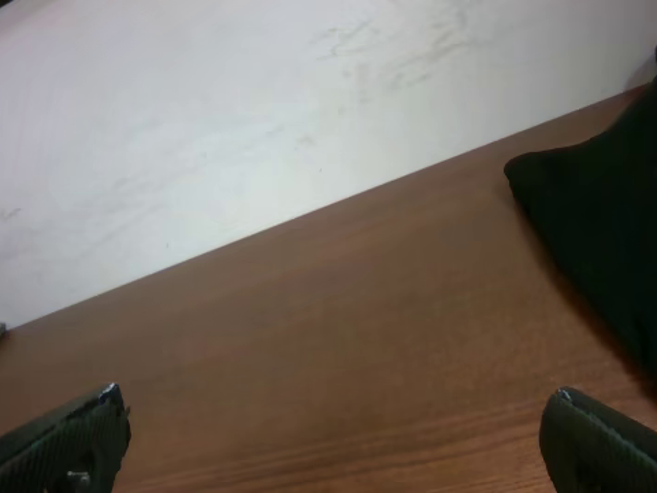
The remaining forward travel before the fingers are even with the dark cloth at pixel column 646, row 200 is 0.262 m.
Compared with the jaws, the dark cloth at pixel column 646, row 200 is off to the right.
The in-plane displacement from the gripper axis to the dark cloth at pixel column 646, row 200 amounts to 0.246 m to the right and 0.042 m down.
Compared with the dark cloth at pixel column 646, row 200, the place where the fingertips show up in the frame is lower.
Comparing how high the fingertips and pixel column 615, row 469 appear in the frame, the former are higher.
